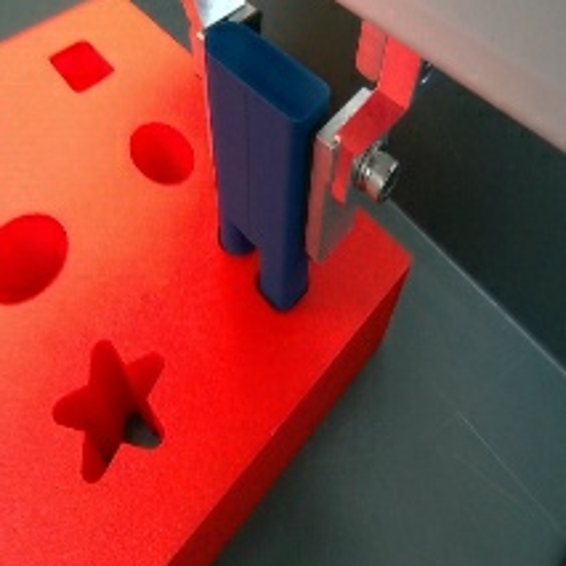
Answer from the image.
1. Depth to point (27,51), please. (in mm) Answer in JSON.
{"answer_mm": 225}
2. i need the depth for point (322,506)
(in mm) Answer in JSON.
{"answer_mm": 180}
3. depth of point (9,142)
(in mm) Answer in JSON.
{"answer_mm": 192}
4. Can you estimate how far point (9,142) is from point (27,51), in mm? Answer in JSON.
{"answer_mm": 59}
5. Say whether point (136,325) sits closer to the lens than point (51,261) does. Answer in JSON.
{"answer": true}
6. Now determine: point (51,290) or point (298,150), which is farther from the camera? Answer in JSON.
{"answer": "point (51,290)"}
